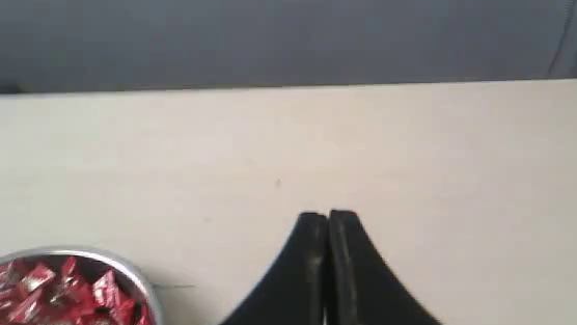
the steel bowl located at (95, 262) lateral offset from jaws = left 196mm
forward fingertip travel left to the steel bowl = 268mm
